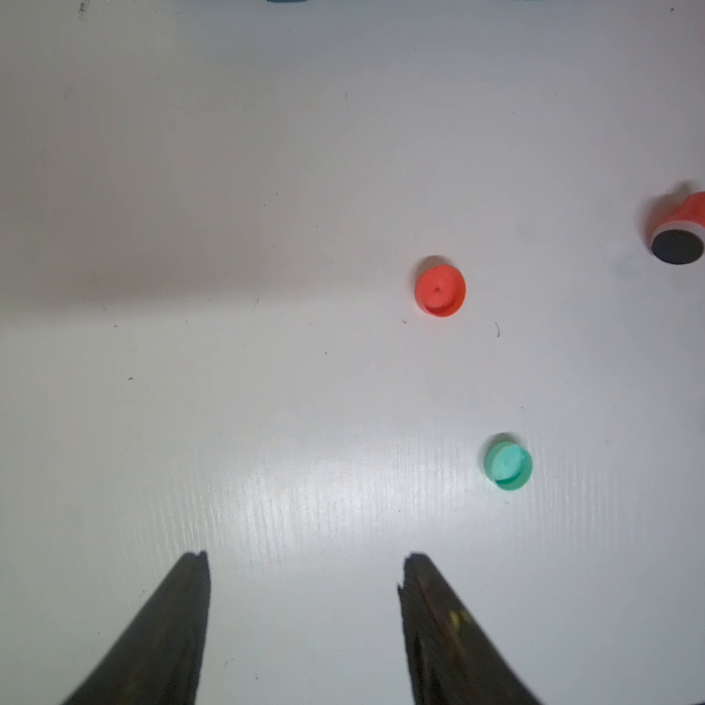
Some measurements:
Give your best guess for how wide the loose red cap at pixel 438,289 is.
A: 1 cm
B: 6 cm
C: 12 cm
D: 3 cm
D
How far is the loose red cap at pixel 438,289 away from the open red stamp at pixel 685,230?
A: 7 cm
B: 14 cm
B
